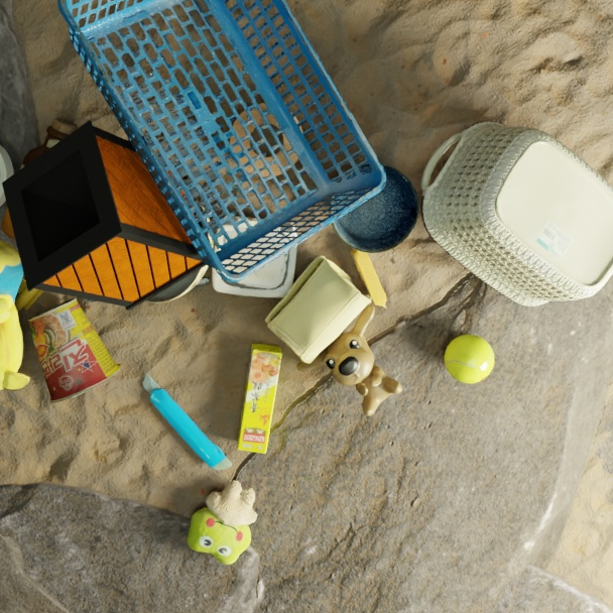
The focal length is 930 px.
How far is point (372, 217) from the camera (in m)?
1.155
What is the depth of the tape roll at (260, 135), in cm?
117.5
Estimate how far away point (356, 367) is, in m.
1.169
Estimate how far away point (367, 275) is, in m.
1.215
